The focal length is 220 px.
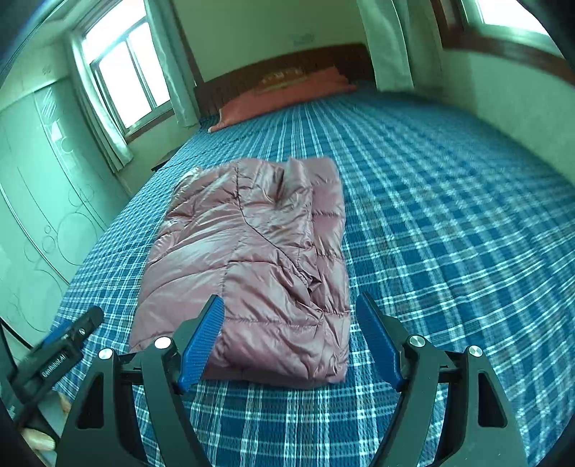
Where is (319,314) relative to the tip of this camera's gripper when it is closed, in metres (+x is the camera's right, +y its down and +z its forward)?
(0.023, 0.020, 0.036)

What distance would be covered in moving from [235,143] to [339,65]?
3.578 feet

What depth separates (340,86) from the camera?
1.028 metres

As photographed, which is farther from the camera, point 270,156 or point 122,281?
point 270,156

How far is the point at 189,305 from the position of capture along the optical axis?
0.572 feet

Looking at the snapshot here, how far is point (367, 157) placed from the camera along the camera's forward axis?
418 mm

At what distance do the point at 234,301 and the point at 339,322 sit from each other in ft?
0.279

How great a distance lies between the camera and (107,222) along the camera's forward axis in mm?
1713

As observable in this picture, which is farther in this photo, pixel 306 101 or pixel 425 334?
pixel 306 101

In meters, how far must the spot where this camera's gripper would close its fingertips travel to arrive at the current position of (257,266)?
0.060

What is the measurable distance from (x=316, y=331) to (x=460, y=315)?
0.148m

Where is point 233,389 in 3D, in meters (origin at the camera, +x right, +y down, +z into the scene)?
(-0.055, 0.144, 0.176)

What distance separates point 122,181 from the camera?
6.223 ft

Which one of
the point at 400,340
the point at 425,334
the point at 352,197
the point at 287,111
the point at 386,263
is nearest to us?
the point at 400,340

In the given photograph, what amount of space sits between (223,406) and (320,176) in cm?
30.2

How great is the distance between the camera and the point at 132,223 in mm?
544

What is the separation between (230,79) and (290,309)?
174.1cm

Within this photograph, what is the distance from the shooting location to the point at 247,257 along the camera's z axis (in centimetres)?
19.3

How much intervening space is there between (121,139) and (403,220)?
8.241ft

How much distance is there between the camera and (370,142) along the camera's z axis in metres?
0.478

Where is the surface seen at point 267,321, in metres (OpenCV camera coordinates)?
(-0.015, 0.057, 0.151)

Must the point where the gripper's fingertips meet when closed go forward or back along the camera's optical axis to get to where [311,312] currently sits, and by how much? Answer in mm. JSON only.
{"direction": "forward", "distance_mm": 35}

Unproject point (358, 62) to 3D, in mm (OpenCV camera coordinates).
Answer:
(496, -1277, 1121)

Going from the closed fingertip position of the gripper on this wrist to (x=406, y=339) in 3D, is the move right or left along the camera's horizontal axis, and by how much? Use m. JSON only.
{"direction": "right", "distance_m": 0.046}

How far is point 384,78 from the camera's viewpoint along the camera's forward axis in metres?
0.605

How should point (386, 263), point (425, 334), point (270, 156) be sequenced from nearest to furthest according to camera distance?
point (425, 334) → point (386, 263) → point (270, 156)
